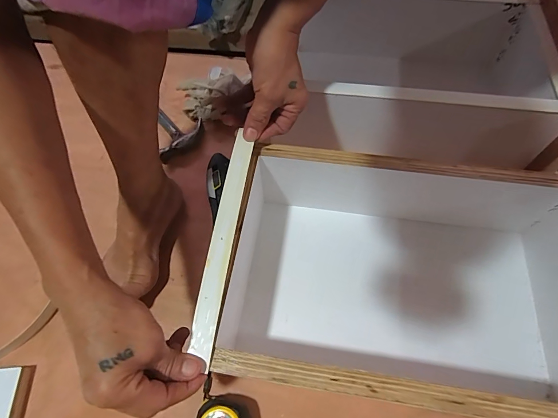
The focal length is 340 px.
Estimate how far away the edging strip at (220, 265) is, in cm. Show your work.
Opposite edges: (242, 129), (197, 356)
Actual span ≈ 24.1 cm
Apparent span = √((242 - 197)² + (356 - 129)²) = 231 px
Depth = focal length · actual span / apparent span = 340 · 24.1 / 231 = 35.5 cm
